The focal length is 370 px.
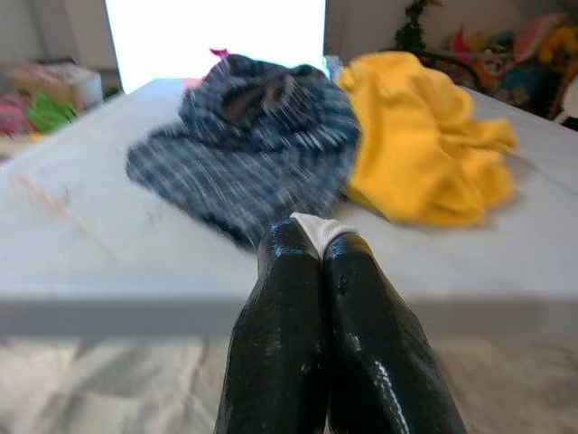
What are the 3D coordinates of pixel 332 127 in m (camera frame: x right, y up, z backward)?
(0.039, 0.088, -0.361)

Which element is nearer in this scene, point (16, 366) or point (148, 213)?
point (148, 213)

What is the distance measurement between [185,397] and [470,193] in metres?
0.97

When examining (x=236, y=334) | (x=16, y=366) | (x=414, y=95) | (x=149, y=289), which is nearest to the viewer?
(x=236, y=334)

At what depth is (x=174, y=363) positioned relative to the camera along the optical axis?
110.2 centimetres

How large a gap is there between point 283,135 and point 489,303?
24.7 cm

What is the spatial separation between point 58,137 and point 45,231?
24.2 cm

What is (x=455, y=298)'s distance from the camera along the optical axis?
0.817 ft

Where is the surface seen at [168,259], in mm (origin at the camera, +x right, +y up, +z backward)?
(-90, -31, -262)

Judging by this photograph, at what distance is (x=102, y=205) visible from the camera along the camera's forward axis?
32.5cm

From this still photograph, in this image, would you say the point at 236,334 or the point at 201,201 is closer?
the point at 236,334

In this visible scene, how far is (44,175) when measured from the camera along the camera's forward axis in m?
0.38

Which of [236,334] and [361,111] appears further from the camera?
[361,111]

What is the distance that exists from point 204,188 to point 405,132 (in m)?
0.18

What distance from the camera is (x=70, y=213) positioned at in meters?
0.31

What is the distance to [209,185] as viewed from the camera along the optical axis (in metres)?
0.32

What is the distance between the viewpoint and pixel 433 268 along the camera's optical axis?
259 mm

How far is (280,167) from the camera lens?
13.51 inches

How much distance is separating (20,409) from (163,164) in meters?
1.02

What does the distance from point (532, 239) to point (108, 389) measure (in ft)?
3.67

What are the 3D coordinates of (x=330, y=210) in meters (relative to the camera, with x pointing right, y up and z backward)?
(0.034, 0.005, -0.324)

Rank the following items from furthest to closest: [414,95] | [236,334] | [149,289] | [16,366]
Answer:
1. [16,366]
2. [414,95]
3. [149,289]
4. [236,334]

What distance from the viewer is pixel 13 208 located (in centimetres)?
32.1
